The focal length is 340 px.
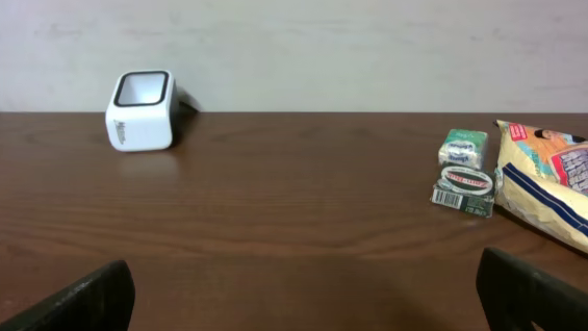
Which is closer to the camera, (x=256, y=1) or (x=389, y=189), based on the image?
(x=389, y=189)

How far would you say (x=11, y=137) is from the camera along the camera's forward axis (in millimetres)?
538

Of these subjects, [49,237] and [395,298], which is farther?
[49,237]

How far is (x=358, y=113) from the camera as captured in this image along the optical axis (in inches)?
23.71

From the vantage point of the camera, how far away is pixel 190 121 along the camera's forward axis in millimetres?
582

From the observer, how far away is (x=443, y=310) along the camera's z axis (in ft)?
0.89

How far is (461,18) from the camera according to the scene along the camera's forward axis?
0.52 m

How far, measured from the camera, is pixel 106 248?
33.3cm

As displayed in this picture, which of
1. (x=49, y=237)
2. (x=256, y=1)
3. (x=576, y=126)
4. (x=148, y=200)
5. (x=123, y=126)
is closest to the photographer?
(x=49, y=237)

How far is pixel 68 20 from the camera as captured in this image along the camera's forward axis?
537 mm

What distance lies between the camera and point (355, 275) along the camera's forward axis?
0.30 metres

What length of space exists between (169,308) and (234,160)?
0.23 metres

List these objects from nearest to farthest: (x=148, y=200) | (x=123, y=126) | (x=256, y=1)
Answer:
1. (x=148, y=200)
2. (x=123, y=126)
3. (x=256, y=1)

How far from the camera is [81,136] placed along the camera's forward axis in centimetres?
53.6

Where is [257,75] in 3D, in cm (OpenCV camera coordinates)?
(-6.2, -15.3, 57.4)

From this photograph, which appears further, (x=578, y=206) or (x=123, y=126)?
(x=123, y=126)

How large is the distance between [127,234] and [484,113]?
0.59 m

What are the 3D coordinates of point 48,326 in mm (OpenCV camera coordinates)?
(-47, 31, 64)

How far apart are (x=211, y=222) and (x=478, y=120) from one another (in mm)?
478

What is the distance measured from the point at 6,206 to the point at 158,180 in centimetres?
16.7

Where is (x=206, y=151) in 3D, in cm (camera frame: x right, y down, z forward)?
(-12.7, -2.1, 49.3)

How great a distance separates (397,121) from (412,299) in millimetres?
358

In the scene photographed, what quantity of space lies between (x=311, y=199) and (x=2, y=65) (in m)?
0.59
